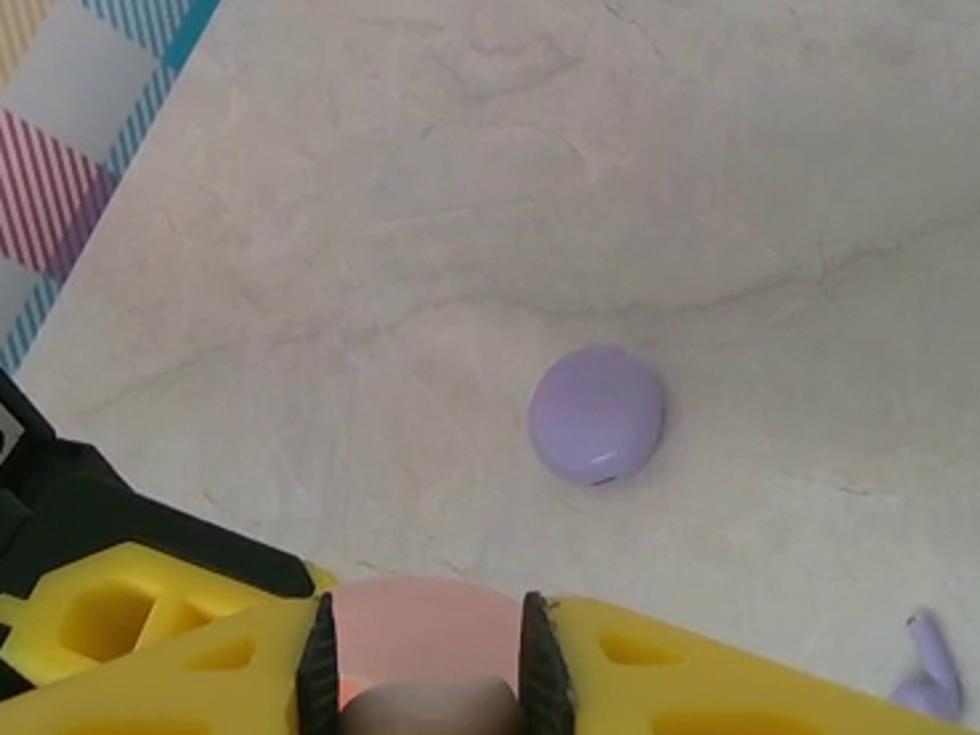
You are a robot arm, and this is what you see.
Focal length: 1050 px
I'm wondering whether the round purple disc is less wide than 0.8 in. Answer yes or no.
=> No
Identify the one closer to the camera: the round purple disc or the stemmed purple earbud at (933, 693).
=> The stemmed purple earbud
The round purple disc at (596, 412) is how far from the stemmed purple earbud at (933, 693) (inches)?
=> Around 5.1 in
